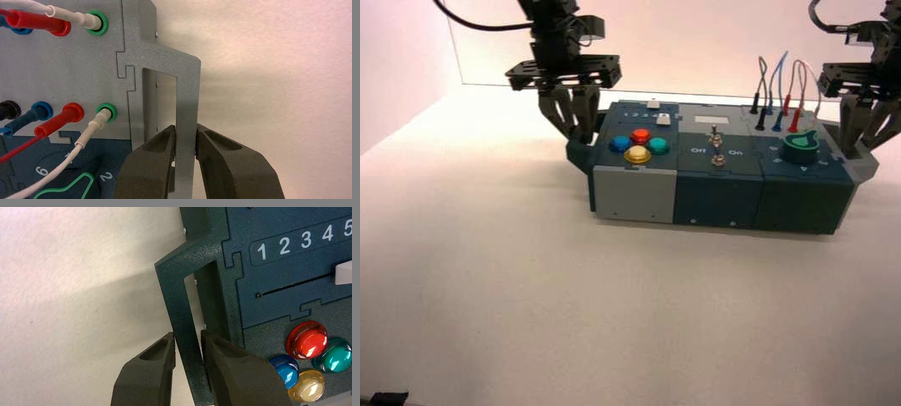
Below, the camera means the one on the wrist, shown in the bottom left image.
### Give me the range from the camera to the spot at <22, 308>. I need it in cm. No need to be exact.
19 cm.

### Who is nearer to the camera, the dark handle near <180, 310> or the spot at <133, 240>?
The dark handle near <180, 310>.

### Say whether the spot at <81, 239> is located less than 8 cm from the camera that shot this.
No.

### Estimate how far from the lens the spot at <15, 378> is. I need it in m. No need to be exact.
0.21 m.

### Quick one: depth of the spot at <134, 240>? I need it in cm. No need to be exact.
18 cm.

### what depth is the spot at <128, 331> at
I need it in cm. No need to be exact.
21 cm.

